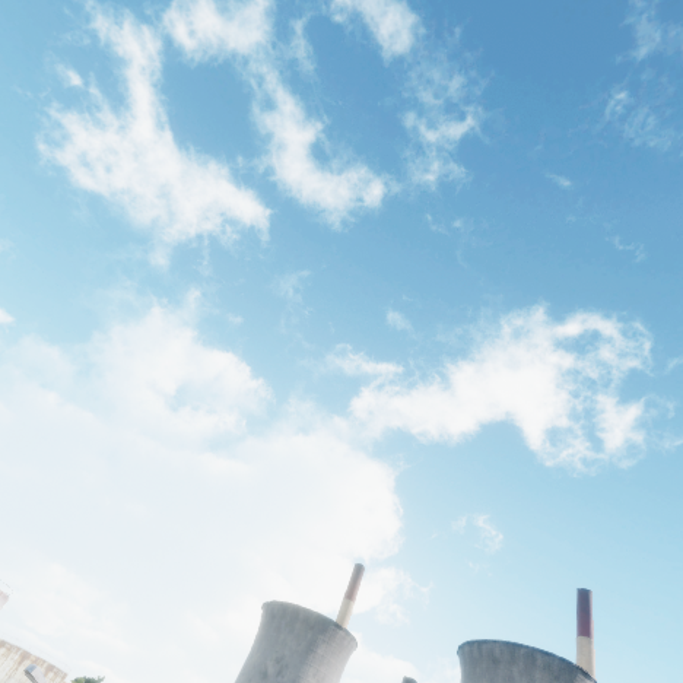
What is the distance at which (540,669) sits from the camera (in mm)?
73121

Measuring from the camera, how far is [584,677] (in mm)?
73746

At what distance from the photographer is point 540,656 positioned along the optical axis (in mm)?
74224

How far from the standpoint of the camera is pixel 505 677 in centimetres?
7355

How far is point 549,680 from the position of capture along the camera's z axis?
7203 centimetres

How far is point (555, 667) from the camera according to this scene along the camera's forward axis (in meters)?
73.2

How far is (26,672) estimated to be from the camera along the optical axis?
15.8m
